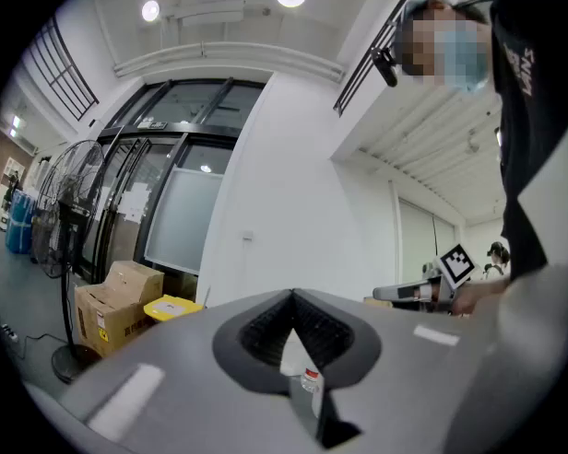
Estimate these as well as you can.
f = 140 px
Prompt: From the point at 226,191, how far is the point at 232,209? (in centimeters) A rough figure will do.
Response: That's roughly 20 cm.

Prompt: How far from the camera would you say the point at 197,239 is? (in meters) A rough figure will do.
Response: About 1.47 m from the camera.

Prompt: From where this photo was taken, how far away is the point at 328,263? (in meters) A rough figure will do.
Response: It's roughly 1.36 m from the lens.

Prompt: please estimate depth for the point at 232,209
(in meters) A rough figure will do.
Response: 1.27 m or so.

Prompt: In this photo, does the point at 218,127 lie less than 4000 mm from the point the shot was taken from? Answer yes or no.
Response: Yes

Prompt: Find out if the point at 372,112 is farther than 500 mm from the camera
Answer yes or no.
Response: Yes

